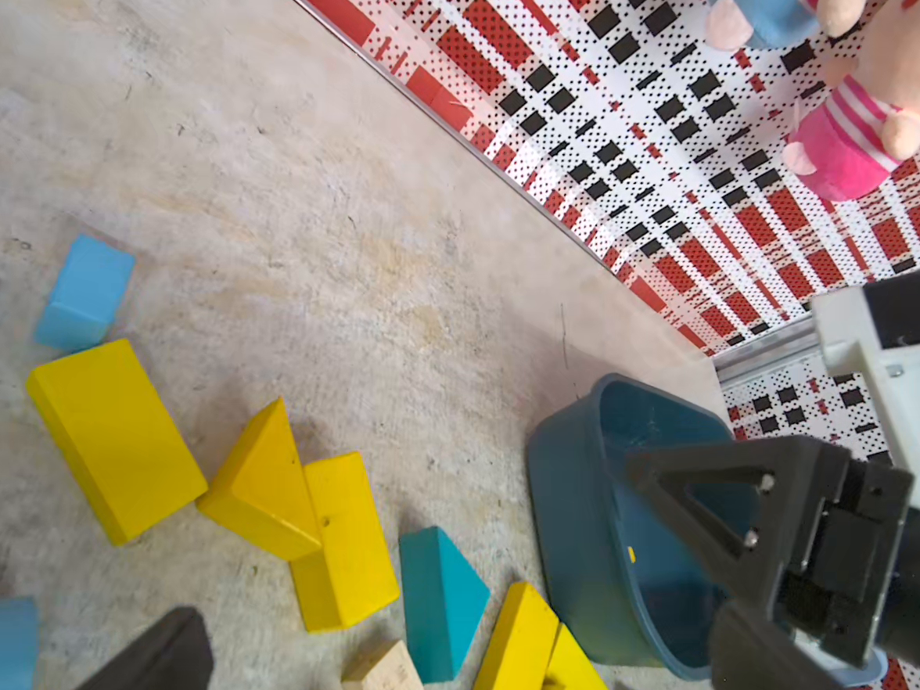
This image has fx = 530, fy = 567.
Sweeping a vertical line from the image's left edge toward its right, would it reach the chunky yellow block at <113, 429> before the yellow brick at <342, 579>?

yes

Which way in the image should the yellow brick at <342, 579> be dragged so it ends up nearer the chunky yellow block at <113, 429>, left or right?

left

Sweeping your gaze up the frame from its lower edge, which would you notice first, the chunky yellow block at <113, 429> or the light-blue block at <446, 595>?

the light-blue block

